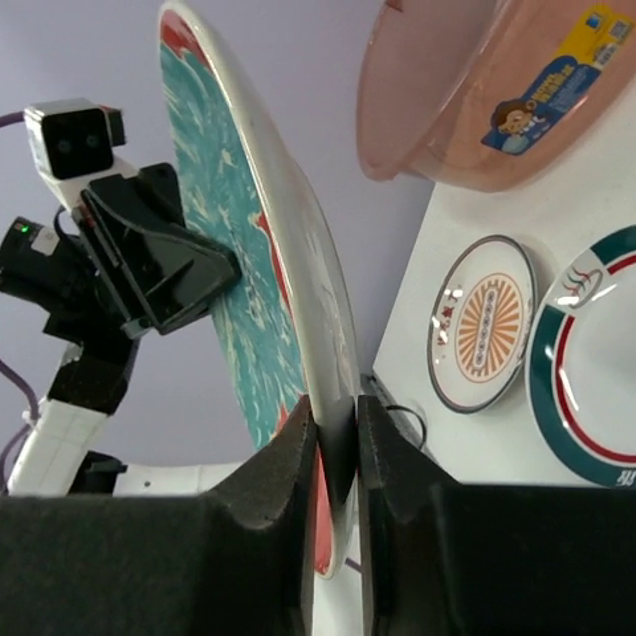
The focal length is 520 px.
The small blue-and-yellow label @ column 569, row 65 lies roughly 0.407 m from the fingertips.
